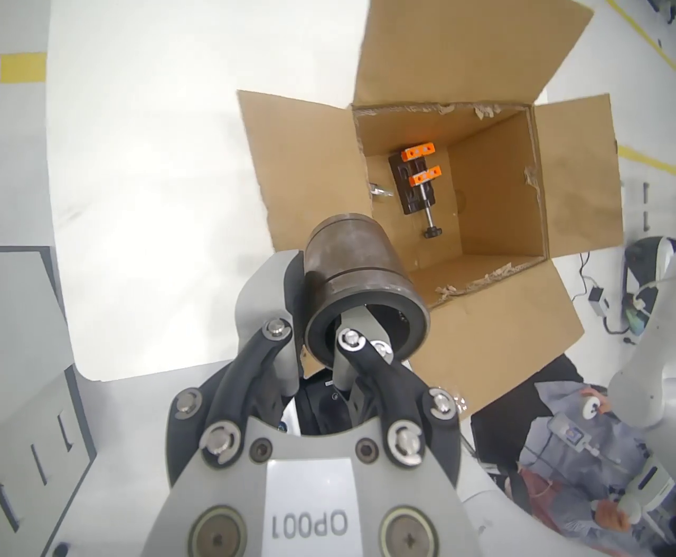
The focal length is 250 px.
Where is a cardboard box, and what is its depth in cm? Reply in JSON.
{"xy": [526, 190], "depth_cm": 37.5}
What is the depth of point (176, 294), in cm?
34.8
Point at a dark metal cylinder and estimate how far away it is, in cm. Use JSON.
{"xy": [353, 266], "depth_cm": 10.8}
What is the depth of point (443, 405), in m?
0.073
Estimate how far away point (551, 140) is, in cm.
34.3
